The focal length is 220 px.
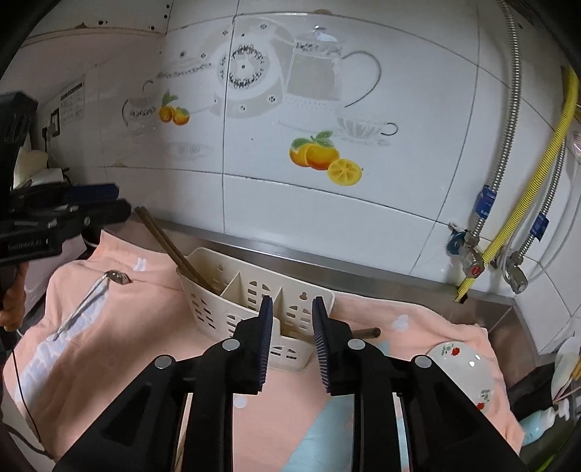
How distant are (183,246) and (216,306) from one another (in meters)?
0.182

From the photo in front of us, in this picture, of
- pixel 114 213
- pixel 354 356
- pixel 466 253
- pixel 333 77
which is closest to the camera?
pixel 354 356

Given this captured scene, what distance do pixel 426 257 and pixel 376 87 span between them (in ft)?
0.878

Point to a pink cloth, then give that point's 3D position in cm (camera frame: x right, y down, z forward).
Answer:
(119,326), at (-31.1, 14.6, 30.2)

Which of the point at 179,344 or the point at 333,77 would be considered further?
the point at 179,344

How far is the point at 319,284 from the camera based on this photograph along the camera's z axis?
363 millimetres

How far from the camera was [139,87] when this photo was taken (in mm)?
242

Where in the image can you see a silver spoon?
[87,297]

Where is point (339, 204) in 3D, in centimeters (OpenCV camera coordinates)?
(7.0, -5.9, 30.6)

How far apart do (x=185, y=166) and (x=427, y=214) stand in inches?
15.01

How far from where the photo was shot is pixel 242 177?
0.314 metres

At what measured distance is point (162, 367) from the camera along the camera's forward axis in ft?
0.202

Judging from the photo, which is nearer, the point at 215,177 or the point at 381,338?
the point at 215,177

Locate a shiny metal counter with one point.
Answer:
[381,280]

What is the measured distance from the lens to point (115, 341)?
0.907 feet

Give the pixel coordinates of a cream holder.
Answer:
(232, 301)

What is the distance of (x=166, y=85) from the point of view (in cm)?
24.0

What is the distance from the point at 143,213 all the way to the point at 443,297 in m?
0.466

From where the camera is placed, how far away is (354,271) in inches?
13.61

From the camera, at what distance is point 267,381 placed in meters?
0.290

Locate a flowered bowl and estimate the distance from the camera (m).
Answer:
[461,367], 0.286 m

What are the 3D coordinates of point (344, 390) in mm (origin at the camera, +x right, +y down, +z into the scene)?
(20, 52, 68)
